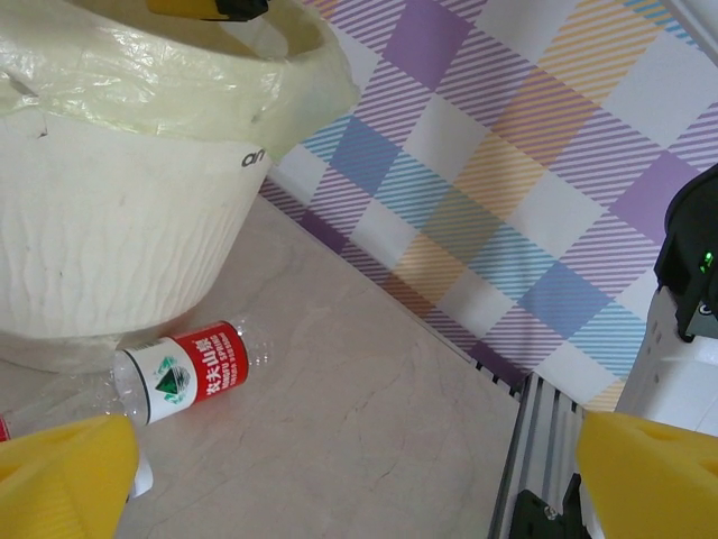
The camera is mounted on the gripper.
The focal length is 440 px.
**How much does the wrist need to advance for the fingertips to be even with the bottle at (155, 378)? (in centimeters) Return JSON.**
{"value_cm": 19.7}

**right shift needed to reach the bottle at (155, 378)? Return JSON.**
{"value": false}

